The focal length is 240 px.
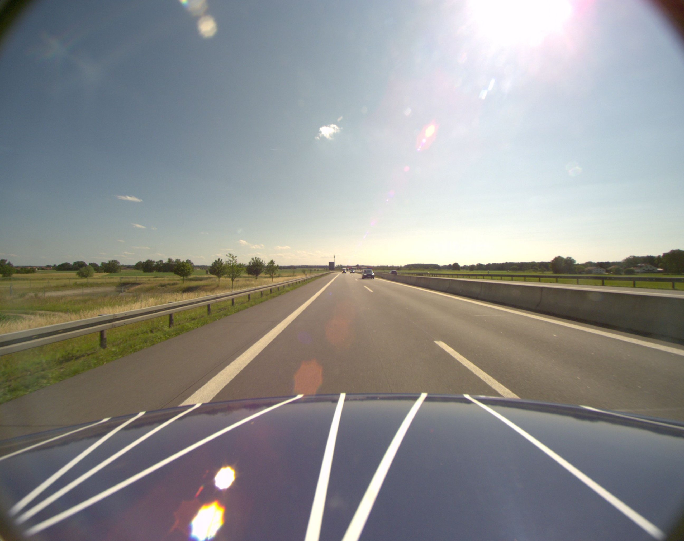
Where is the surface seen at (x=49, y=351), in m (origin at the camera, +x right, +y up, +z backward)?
(-4.79, -1.27, -3.92)

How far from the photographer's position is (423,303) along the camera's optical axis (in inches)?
435

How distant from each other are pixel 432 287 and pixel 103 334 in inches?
673

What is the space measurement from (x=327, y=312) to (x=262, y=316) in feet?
8.08

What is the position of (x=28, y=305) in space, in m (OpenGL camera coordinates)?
(-37.29, -3.77, -28.46)

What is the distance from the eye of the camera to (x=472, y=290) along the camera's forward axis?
1219 cm

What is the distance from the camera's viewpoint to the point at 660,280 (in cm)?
1508

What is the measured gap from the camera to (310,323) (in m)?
7.59

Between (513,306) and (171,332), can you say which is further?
(513,306)

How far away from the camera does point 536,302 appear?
8.13 m

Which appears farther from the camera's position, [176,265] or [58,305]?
[176,265]

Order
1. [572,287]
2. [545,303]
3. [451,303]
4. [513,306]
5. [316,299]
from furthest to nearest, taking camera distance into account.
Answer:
[572,287], [316,299], [451,303], [513,306], [545,303]

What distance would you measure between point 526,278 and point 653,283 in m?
11.1

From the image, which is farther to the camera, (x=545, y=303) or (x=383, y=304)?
(x=383, y=304)

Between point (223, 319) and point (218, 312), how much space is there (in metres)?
2.03

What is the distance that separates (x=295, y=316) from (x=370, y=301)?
4.74m

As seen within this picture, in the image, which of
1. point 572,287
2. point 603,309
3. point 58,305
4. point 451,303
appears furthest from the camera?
point 58,305

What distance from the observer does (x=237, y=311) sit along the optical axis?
9.84m

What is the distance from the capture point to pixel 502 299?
9.84 meters

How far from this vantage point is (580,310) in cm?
657

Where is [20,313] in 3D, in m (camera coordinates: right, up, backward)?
(-33.34, -4.12, -24.80)

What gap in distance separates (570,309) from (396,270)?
186ft

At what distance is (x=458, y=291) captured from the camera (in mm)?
13644
